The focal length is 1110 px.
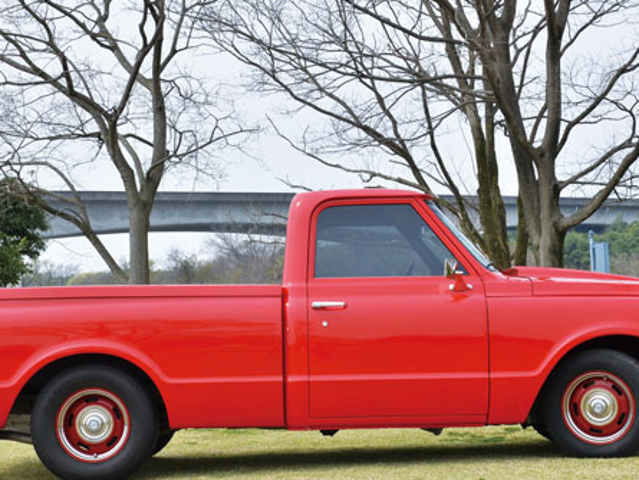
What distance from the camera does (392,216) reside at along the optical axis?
7683mm

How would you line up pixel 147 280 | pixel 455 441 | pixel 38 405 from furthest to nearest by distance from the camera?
pixel 147 280
pixel 455 441
pixel 38 405

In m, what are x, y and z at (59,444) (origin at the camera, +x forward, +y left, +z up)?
(7.23, 1.68, -1.33)

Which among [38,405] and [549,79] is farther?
[549,79]

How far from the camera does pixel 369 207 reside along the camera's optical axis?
25.4 feet

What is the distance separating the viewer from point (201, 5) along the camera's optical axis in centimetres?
1829

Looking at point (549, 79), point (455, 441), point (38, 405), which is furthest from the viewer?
point (549, 79)

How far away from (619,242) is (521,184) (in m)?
46.6

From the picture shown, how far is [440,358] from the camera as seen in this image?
289 inches

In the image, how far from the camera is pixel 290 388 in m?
7.26

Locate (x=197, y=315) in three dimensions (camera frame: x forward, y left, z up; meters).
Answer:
(7.28, 0.80, -0.49)

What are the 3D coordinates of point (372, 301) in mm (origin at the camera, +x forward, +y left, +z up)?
(7385, -354, -406)

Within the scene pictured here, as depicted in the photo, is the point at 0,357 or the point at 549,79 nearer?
the point at 0,357

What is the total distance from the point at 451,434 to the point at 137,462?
3703 mm

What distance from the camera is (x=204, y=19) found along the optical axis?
54.6 feet

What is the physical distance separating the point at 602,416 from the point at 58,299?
12.2 feet

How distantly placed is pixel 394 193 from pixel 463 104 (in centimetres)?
870

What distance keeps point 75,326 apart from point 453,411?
8.36 feet

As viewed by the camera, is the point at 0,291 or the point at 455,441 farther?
the point at 455,441

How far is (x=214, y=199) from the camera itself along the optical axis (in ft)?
131

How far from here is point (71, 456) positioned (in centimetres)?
723

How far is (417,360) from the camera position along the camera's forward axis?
7324 mm

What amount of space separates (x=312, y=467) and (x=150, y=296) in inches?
64.6
